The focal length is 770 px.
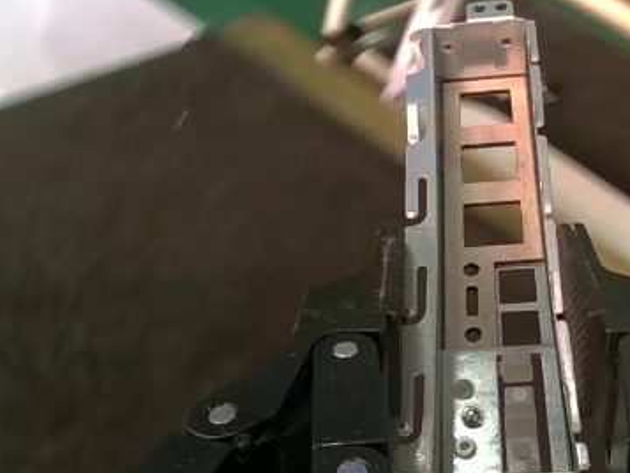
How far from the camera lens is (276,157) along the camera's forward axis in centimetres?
43.6

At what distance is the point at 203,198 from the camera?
403 mm

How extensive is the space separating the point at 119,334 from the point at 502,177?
212 millimetres

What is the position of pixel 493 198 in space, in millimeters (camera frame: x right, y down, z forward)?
(39, -8, 164)

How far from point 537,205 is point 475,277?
0.023m

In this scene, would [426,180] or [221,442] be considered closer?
[221,442]

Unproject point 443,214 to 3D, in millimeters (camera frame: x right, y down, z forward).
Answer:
(28, -5, 164)

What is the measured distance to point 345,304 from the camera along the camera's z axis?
13.7 cm

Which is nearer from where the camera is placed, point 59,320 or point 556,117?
point 59,320

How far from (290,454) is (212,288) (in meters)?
0.253

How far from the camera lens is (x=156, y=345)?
1.105ft

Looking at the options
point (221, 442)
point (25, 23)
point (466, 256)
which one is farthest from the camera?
point (25, 23)

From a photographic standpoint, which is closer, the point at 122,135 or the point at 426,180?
the point at 426,180

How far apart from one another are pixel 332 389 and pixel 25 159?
321 mm

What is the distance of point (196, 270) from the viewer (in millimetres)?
369

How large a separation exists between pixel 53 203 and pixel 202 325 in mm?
94

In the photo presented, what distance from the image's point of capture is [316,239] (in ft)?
1.321

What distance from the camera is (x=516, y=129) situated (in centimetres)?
17.2

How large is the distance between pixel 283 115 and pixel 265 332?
0.513 feet

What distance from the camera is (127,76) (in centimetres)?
45.5

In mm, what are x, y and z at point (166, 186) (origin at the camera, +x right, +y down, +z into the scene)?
(-72, -25, 402)

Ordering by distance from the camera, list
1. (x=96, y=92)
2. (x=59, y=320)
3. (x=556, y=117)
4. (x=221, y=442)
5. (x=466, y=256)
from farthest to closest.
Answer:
(x=556, y=117) → (x=96, y=92) → (x=59, y=320) → (x=466, y=256) → (x=221, y=442)

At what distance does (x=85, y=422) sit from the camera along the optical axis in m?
0.306
